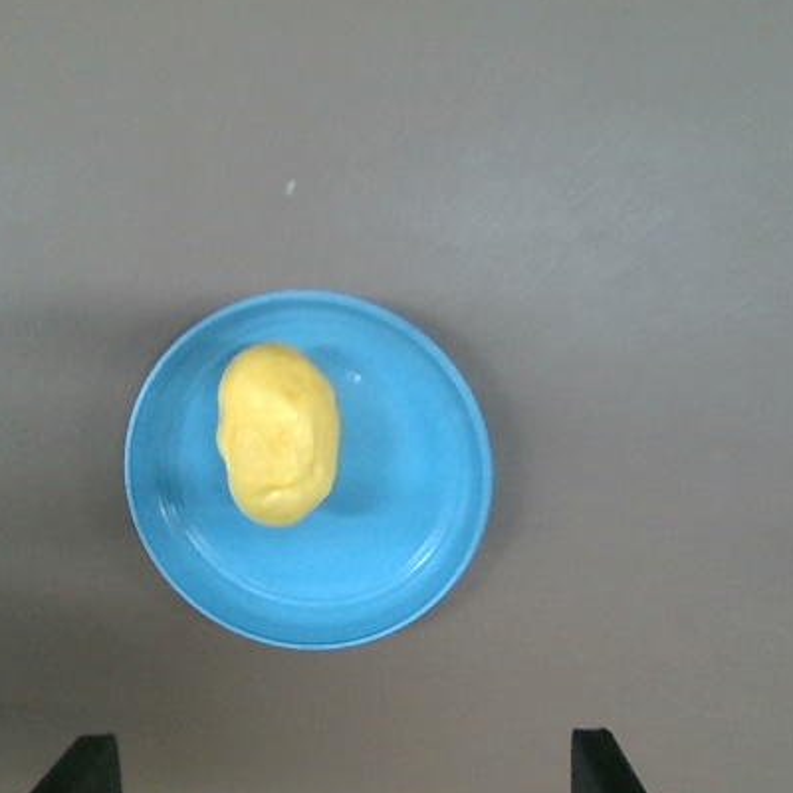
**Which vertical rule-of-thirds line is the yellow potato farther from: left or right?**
right

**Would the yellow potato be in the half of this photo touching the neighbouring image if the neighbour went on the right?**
no

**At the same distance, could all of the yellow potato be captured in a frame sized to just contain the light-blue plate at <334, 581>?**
yes

